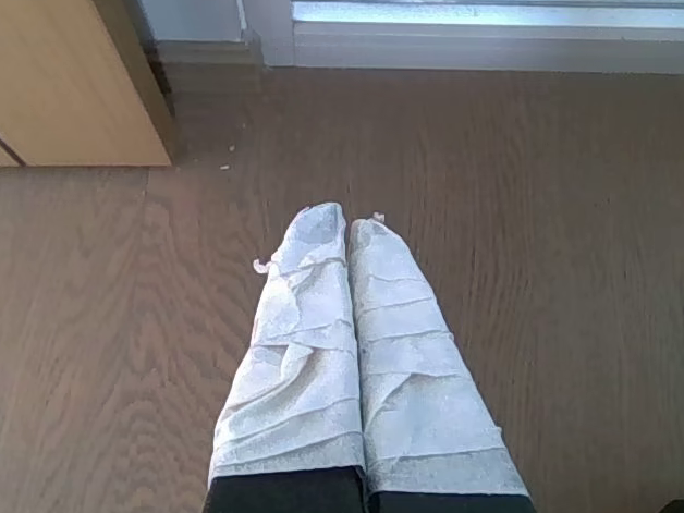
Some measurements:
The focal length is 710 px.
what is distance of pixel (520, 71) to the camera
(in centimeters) 77.6 cm, roughly.
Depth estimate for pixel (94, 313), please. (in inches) About 26.5 in from the camera.
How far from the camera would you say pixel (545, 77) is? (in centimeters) 77.4 cm or so.
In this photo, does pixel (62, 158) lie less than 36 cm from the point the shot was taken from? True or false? False.
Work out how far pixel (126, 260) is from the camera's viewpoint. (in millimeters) Roughly 690 mm.
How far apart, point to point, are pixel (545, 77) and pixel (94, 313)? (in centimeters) I get 52.5 cm.
